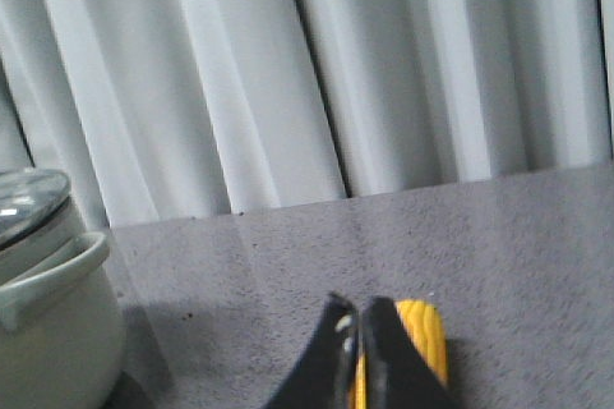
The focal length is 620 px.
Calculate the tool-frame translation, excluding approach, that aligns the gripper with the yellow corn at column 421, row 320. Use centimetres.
Right: 4.0 cm, down: 13.8 cm.
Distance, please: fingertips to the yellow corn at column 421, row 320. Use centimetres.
25.5 cm.
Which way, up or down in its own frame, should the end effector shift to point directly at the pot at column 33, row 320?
Down.
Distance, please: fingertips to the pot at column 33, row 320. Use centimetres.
28.7 cm.
